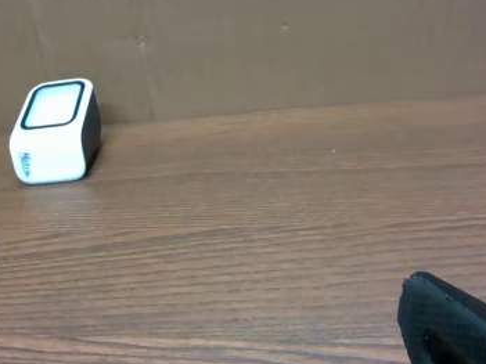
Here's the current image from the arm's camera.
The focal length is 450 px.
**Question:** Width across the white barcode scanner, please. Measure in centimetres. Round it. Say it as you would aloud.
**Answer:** eleven centimetres

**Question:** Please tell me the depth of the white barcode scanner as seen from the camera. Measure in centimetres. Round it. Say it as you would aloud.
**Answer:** fifty-two centimetres

